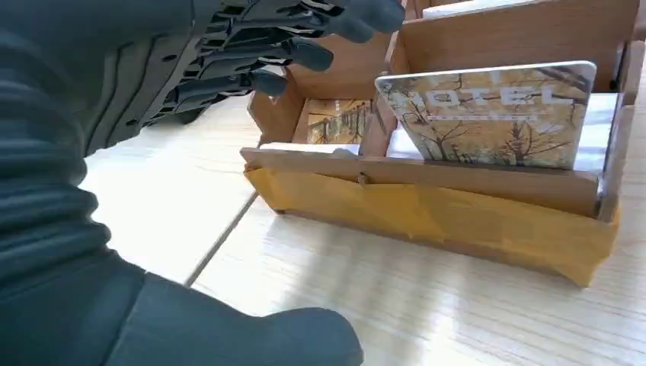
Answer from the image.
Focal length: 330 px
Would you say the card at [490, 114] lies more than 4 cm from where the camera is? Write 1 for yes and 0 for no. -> 1
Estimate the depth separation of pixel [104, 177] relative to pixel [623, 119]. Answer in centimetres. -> 41.1
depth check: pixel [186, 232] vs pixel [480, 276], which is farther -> pixel [186, 232]
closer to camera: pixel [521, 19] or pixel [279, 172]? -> pixel [521, 19]
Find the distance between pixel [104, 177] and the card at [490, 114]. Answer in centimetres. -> 58.0
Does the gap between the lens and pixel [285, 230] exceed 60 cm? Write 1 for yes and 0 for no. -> 0
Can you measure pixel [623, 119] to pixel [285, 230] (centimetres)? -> 20.3
